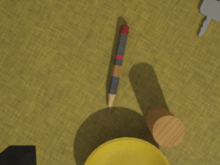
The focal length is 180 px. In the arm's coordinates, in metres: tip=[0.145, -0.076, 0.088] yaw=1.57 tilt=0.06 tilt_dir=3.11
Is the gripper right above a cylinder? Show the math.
Cylinder: pixel (165, 127)
Spot straight below the gripper: (125, 112)
Gap right in the image: about 0.034 m
Gap up in the image: about -0.004 m
Image right, in the arm's axes = (cos(yaw), sin(yaw)) = (cos(1.57), sin(1.57)) = (0.001, 1.000)
Image up, in the arm's axes = (-sin(yaw), cos(yaw)) = (-1.000, 0.001)
Move = gap right * image right + gap up * image up = 0.034 * (0.001, 1.000) + (-0.004) * (-1.000, 0.001) = (0.004, 0.034) m
Target = tip + move = (0.145, -0.076) + (0.004, 0.034) = (0.149, -0.042) m
Distance to move = sqrt(0.004^2 + 0.034^2) = 0.034 m
Lined up (within 0.02 m)? 0.034 >= 0.02, so no
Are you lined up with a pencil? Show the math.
Pencil: pixel (117, 64)
Spot straight below the gripper: (125, 112)
Gap right in the image: about -0.010 m
Gap up in the image: about 0.055 m
Image right, in the arm's axes = (cos(yaw), sin(yaw)) = (cos(1.57), sin(1.57)) = (0.001, 1.000)
Image up, in the arm's axes = (-sin(yaw), cos(yaw)) = (-1.000, 0.001)
Move = gap right * image right + gap up * image up = -0.010 * (0.001, 1.000) + 0.055 * (-1.000, 0.001) = (-0.055, -0.010) m
Target = tip + move = (0.145, -0.076) + (-0.055, -0.010) = (0.090, -0.086) m
Distance to move = sqrt((-0.055)^2 + (-0.010)^2) = 0.056 m
Lined up (within 0.02 m)? 0.056 >= 0.02, so no
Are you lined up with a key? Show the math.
Key: pixel (212, 9)
Spot straight below the gripper: (125, 112)
Gap right in the image: about 0.094 m
Gap up in the image: about 0.115 m
Image right, in the arm's axes = (cos(yaw), sin(yaw)) = (cos(1.57), sin(1.57)) = (0.001, 1.000)
Image up, in the arm's axes = (-sin(yaw), cos(yaw)) = (-1.000, 0.001)
Move = gap right * image right + gap up * image up = 0.094 * (0.001, 1.000) + 0.115 * (-1.000, 0.001) = (-0.115, 0.094) m
Target = tip + move = (0.145, -0.076) + (-0.115, 0.094) = (0.030, 0.018) m
Distance to move = sqrt((-0.115)^2 + 0.094^2) = 0.149 m
Lined up (within 0.02 m)? 0.149 >= 0.02, so no
